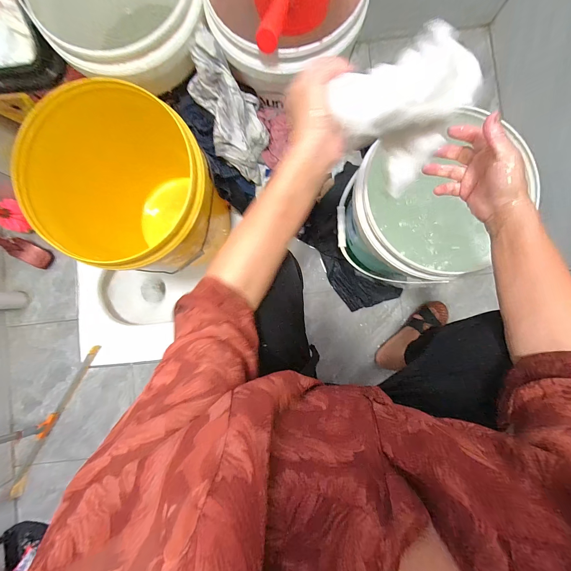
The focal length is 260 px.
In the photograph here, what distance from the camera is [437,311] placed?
0.729 m

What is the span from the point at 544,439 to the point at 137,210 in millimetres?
822

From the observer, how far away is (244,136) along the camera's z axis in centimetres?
54.3

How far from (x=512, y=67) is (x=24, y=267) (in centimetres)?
148.3

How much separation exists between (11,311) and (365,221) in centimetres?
98.7

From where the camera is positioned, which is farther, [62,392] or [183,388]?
[62,392]

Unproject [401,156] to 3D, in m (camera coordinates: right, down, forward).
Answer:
(0.147, -0.164, 0.336)

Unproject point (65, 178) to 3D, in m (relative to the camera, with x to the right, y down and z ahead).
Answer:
(-0.410, -0.200, 0.492)

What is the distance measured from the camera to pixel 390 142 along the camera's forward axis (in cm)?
32.9

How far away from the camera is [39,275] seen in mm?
782

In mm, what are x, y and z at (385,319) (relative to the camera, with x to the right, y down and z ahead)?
(290, 97, 762)

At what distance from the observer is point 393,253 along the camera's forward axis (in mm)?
450

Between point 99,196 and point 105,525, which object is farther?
point 99,196

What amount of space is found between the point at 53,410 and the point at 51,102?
0.797 m

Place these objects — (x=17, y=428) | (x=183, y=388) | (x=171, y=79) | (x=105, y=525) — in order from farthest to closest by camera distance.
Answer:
(x=17, y=428)
(x=171, y=79)
(x=183, y=388)
(x=105, y=525)

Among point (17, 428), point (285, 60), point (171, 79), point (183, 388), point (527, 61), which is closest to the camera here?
point (183, 388)

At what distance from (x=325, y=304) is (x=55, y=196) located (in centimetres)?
64.6

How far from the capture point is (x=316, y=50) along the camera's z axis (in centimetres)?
44.9

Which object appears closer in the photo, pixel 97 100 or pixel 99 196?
pixel 97 100

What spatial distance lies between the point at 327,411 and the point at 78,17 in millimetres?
826

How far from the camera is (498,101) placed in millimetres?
758

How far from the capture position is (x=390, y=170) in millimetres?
345

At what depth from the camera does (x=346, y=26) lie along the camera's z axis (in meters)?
0.446
